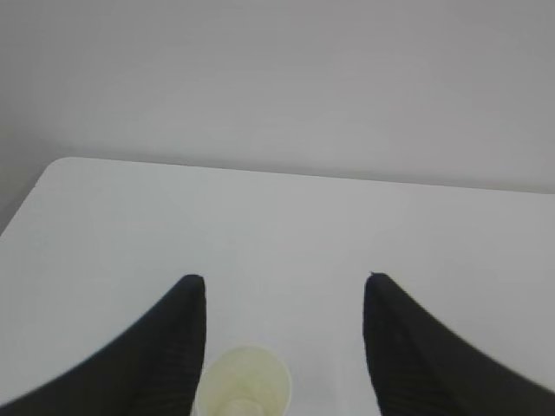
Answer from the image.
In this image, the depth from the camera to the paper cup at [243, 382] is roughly 15.0 in.
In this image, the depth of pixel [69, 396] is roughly 2.7 in.
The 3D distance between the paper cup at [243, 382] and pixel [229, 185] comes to 12.1 in.
